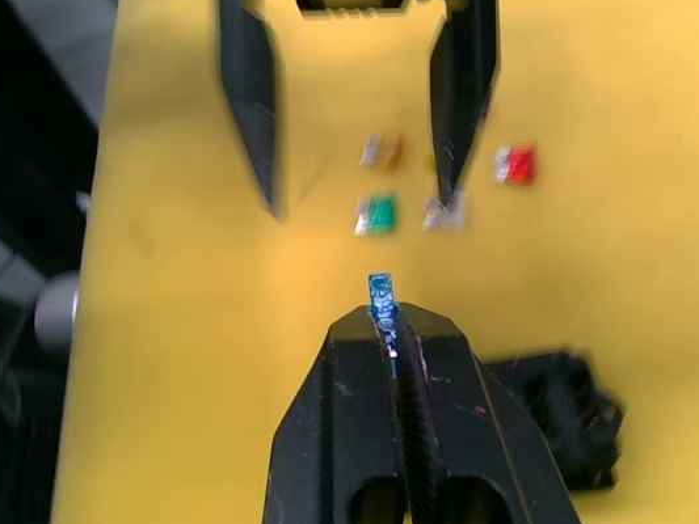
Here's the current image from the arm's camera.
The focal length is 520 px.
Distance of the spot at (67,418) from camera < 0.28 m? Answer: yes
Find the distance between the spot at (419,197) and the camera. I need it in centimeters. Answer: 24.6
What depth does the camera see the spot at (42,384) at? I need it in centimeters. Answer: 34.1
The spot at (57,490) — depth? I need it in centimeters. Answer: 20.0
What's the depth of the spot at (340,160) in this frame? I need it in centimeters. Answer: 26.2
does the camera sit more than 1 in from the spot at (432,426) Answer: yes
